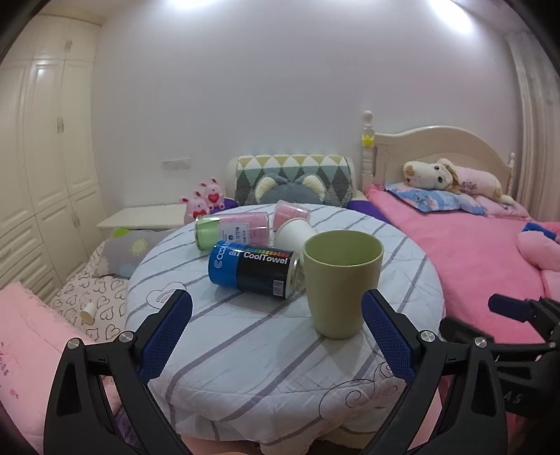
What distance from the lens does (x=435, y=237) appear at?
0.690 metres

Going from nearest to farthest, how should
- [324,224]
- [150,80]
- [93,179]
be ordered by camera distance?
[324,224] → [150,80] → [93,179]

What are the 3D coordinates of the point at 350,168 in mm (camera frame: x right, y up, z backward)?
(441, 362, -1178)

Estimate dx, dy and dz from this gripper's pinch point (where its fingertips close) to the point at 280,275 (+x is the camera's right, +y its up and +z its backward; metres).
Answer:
(0.007, -0.018, -0.120)

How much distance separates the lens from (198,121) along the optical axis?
1.262 metres

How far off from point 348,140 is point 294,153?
0.361 metres

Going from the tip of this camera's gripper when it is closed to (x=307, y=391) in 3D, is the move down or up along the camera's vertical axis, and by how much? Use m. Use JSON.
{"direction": "down", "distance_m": 0.112}

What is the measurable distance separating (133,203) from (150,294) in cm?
169.4

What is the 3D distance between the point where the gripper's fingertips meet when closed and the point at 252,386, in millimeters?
117

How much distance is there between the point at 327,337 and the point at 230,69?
4.888 feet

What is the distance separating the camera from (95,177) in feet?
4.768

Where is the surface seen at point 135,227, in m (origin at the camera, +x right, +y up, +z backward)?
(-0.920, 0.015, -1.206)

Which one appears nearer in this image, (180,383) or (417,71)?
(180,383)

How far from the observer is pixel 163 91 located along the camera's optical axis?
1.159m

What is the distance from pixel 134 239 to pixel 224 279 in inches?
42.88

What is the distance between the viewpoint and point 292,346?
20.5cm

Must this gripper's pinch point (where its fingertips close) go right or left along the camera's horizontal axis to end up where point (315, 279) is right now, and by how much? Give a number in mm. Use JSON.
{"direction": "right", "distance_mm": 36}

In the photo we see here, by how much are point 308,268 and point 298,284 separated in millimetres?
117

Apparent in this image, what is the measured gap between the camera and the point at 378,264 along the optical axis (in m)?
0.173

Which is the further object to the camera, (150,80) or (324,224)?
(150,80)

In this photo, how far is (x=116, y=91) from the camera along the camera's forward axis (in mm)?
1129

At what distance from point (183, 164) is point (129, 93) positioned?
0.815 m

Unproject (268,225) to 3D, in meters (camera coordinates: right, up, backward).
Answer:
(-0.012, 0.007, -0.380)

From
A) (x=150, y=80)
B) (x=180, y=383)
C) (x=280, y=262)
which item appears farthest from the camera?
(x=150, y=80)

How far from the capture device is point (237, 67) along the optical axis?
107.9 centimetres

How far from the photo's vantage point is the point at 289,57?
3.380ft

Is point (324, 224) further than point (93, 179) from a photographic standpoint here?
No
